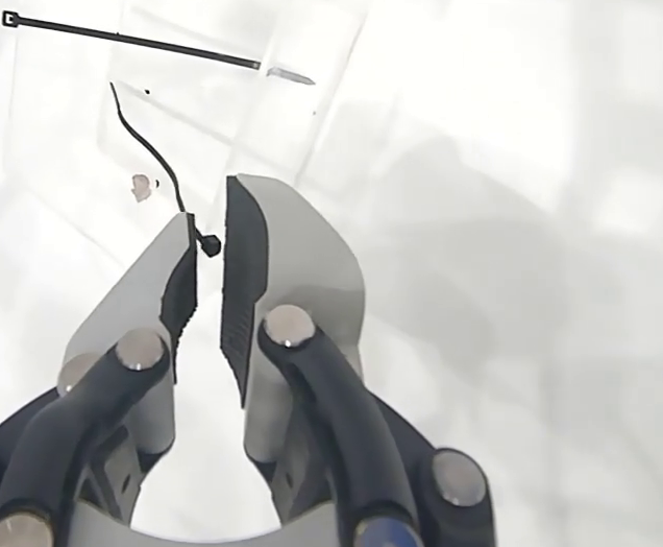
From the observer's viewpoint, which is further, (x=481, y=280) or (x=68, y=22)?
(x=68, y=22)

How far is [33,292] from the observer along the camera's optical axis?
0.26 metres

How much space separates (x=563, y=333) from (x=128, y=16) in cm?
17.1

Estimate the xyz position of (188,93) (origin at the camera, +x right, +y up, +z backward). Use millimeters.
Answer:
(-50, 61, -168)

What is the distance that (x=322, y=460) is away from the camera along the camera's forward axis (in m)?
0.08

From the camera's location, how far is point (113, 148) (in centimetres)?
19.4

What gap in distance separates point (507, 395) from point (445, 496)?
0.298 feet

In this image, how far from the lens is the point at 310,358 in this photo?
0.280 ft

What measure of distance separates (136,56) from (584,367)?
0.17 metres

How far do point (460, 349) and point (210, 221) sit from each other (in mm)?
93

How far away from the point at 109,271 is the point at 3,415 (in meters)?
0.18

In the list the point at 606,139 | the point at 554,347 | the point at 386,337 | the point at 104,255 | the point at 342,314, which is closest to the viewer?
the point at 342,314

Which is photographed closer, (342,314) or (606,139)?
(342,314)

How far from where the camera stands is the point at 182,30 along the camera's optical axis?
158 mm

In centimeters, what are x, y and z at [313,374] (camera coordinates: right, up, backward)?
(-0.3, -1.6, -8.3)

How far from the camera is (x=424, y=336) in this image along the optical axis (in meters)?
0.16

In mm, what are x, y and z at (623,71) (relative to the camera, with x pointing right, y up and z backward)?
(64, 43, -116)

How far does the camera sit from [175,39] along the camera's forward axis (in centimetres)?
16.1

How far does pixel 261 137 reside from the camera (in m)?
0.16

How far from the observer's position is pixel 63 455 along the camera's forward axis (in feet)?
0.22

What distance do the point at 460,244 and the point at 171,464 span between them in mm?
179

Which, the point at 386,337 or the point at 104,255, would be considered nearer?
the point at 386,337

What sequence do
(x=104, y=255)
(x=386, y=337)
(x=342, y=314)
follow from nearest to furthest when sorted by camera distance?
(x=342, y=314)
(x=386, y=337)
(x=104, y=255)
